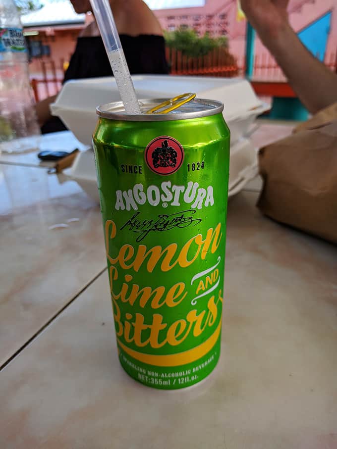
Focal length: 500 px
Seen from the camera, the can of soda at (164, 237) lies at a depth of 228 mm.
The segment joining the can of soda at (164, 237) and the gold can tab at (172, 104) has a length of 71 mm.
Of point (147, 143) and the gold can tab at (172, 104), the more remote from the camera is the gold can tab at (172, 104).
